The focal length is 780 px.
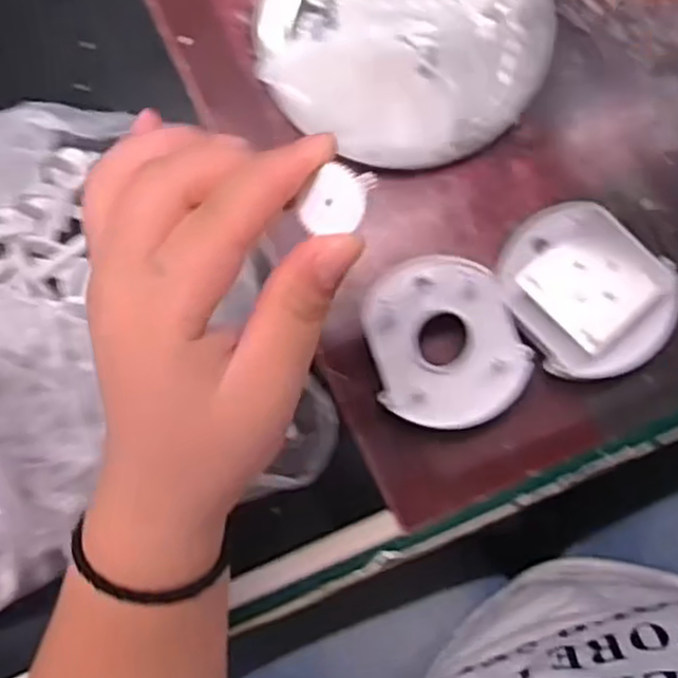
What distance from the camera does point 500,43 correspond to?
0.36m

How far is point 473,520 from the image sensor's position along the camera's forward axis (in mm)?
347

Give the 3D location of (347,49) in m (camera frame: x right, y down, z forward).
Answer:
(0.004, -0.131, 0.355)

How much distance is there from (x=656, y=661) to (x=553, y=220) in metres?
0.18

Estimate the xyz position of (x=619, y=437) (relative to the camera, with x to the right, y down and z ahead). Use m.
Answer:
(0.124, 0.044, 0.346)

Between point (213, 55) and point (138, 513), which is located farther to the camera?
point (213, 55)

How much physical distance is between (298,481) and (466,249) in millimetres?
129

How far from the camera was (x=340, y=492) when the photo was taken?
35.2cm

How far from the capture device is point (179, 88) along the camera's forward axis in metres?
0.38

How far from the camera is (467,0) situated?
368mm

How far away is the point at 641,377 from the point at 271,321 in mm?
200

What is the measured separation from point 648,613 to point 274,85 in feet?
0.93

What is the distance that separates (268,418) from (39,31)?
26.6 cm

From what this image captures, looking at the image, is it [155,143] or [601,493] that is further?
[601,493]

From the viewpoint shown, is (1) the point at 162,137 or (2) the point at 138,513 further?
(2) the point at 138,513

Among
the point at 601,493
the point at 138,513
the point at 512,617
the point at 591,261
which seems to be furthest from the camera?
the point at 601,493

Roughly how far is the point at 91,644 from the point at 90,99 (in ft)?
0.82

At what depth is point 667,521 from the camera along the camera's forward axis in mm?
564

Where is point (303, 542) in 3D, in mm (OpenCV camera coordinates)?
(-16, 92, 351)

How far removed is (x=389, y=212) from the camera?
362 millimetres

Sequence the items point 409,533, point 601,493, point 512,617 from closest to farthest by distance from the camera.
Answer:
point 409,533 → point 512,617 → point 601,493

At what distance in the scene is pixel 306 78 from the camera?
35.3 centimetres

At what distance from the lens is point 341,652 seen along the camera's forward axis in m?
0.52
